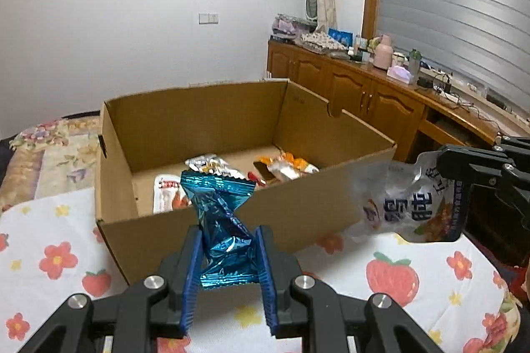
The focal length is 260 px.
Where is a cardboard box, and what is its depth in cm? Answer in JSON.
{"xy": [149, 136], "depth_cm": 36.8}
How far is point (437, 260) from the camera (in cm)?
25.2
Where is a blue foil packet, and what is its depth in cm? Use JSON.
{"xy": [229, 247], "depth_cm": 11.4}
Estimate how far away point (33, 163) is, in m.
0.764
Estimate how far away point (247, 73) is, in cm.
225.9
